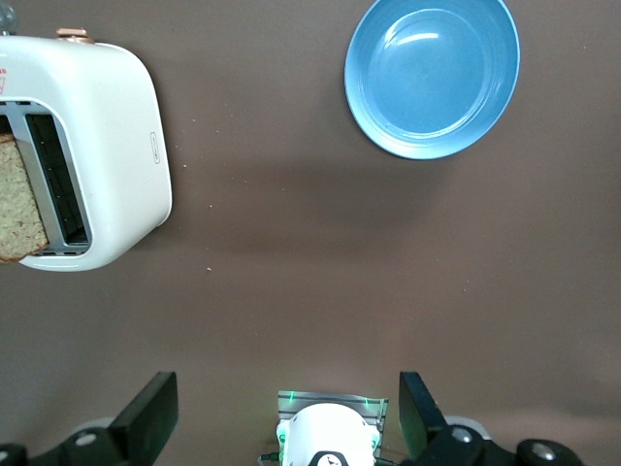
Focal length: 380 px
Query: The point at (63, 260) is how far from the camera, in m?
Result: 0.385m
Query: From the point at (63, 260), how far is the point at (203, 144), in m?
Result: 0.217m
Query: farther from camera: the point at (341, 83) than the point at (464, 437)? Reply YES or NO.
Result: YES
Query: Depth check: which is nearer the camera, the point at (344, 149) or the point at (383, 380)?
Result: the point at (344, 149)
